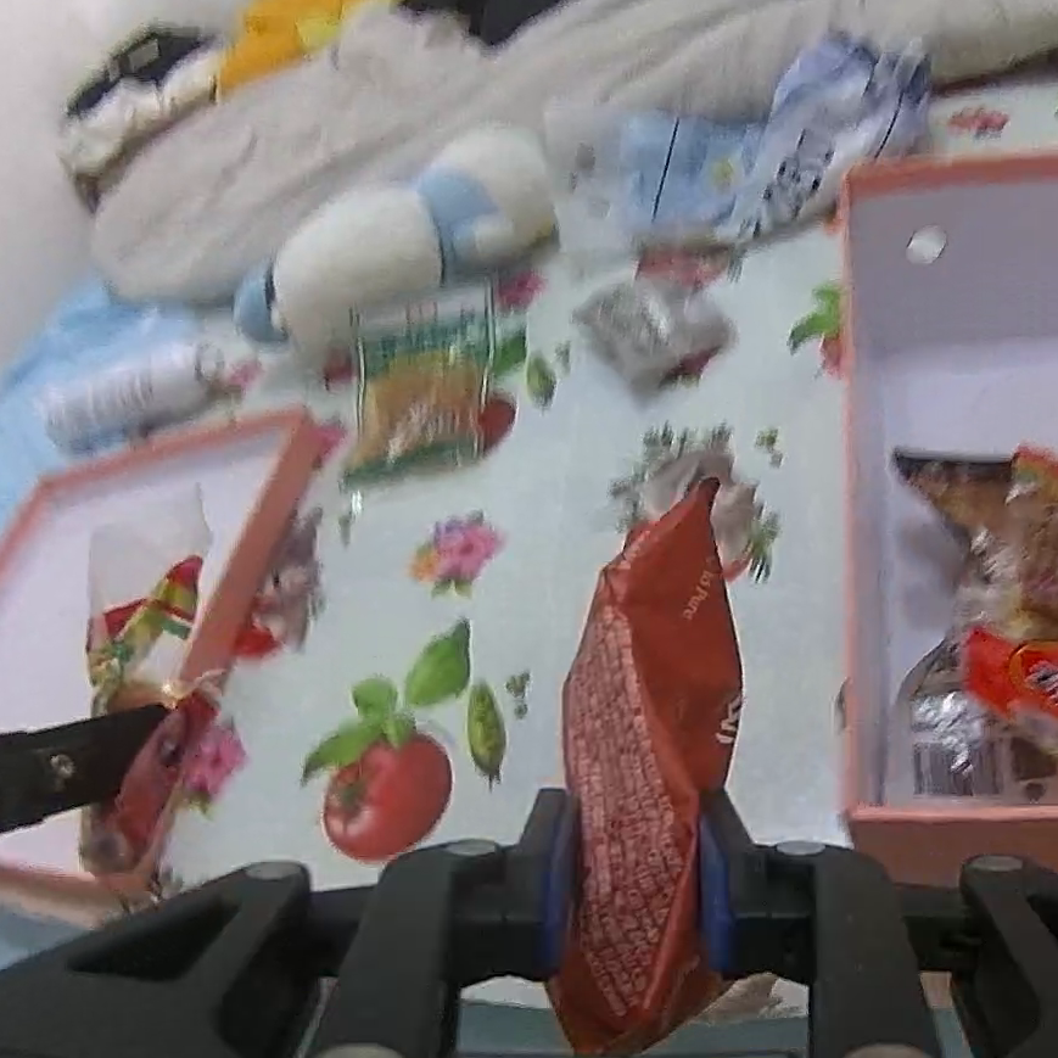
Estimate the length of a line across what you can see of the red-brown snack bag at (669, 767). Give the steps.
True size ≈ 2.5 cm
Opposite edges: (565, 762), (727, 771)
Size in pixels = sqrt((727 - 565)^2 + (771 - 762)^2) = 162 px
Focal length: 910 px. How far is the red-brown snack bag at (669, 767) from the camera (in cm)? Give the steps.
Distance = focal length * true size / size in pixels = 910 * 2.5 / 162 = 14.0 cm
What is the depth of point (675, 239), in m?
0.595
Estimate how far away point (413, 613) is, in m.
0.467
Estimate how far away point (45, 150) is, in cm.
152.2
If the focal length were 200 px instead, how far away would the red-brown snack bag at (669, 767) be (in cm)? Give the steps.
Distance = focal length * true size / size in pixels = 200 * 2.5 / 162 = 3.1 cm
